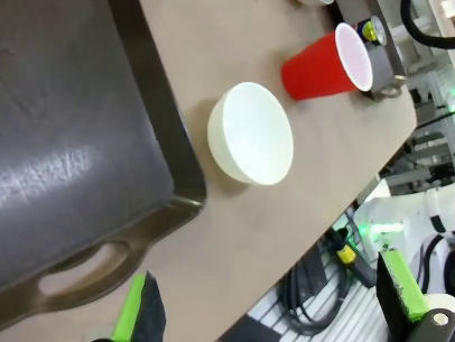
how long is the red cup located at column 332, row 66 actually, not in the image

0.13 meters

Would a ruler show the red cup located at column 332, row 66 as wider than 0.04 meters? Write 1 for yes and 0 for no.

1

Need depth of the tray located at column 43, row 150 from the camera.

0.29 meters

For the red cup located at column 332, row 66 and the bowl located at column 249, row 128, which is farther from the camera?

The red cup

